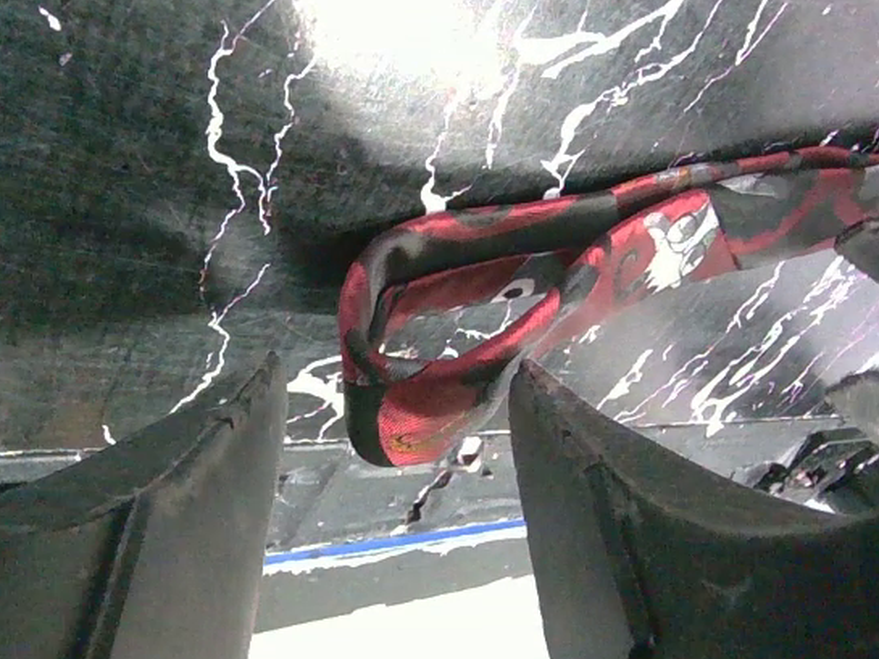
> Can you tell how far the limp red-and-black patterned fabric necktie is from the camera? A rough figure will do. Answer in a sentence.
Seen from the camera, the limp red-and-black patterned fabric necktie lies at a depth of 8 inches.
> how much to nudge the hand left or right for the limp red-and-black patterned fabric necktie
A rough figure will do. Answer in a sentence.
To line the gripper up with the limp red-and-black patterned fabric necktie, it needs to move 3 inches to the right.
